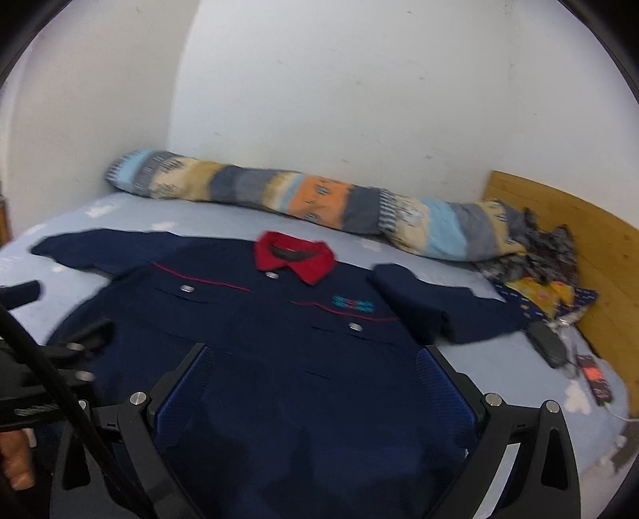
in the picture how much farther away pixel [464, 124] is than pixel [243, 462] Around 79.4 cm.
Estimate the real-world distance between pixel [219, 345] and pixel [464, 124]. Around 145.4 cm.
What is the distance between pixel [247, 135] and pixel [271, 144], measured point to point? Around 15.0 cm.
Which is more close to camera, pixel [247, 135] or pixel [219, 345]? Pixel [219, 345].
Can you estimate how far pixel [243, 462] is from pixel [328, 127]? Around 130.4 cm.
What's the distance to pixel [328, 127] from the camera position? Around 108.4 cm.
